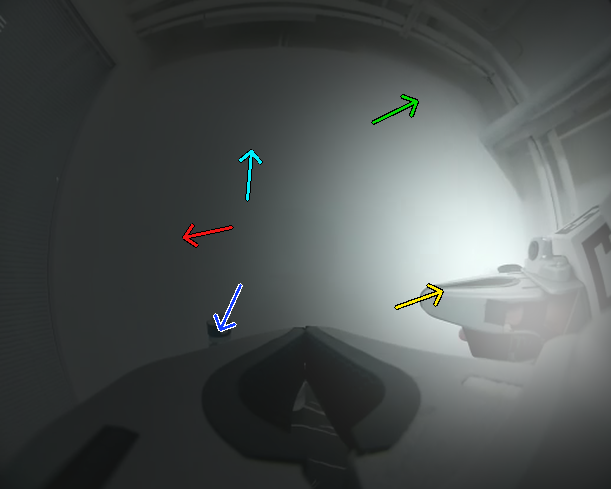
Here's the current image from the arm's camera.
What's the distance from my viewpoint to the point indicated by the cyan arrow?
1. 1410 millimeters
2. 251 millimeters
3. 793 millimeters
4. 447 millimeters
3. 793 millimeters

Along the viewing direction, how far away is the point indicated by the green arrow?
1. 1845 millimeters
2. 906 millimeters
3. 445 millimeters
2. 906 millimeters

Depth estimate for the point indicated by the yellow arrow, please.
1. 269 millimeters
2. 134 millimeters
2. 134 millimeters

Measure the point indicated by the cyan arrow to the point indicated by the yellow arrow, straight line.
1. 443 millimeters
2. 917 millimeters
2. 917 millimeters

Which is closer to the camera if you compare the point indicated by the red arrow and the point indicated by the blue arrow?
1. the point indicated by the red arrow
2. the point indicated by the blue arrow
2. the point indicated by the blue arrow

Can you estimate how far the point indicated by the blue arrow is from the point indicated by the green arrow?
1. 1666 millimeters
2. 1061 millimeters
1. 1666 millimeters

